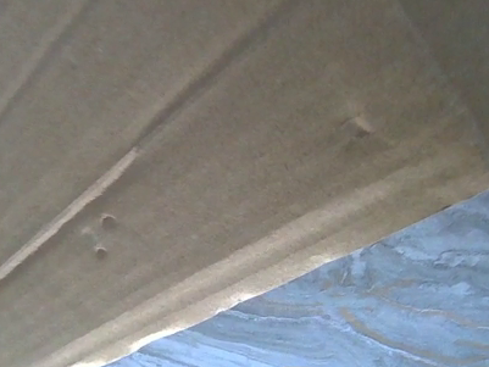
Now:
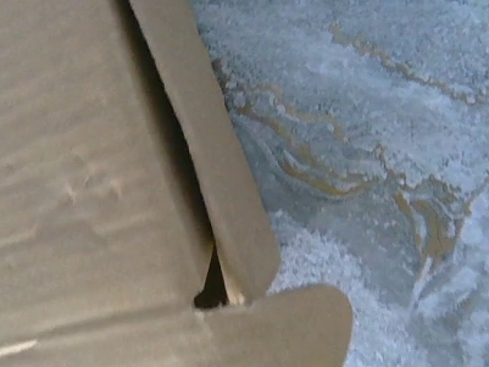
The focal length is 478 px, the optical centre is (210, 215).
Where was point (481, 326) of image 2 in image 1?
out of view
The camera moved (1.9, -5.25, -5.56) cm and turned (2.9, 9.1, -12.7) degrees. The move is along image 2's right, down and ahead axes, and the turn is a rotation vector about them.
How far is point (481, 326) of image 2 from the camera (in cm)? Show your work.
Match in image 1: out of view, so can't triangulate
Depth by eye ≈ 17.5 cm
